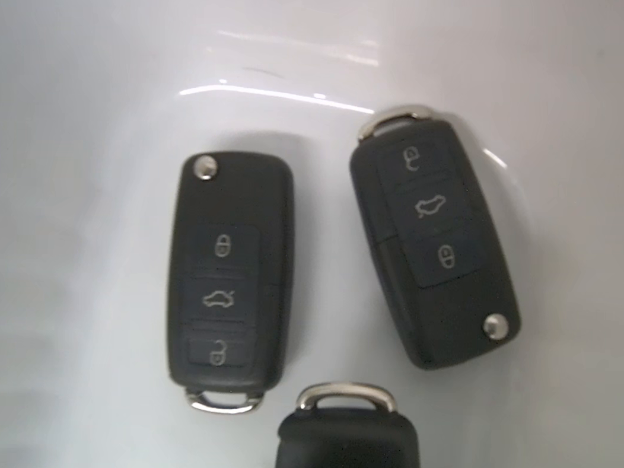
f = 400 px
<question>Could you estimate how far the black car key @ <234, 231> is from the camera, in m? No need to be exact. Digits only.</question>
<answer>0.11</answer>
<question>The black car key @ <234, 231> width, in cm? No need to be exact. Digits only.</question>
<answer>3</answer>
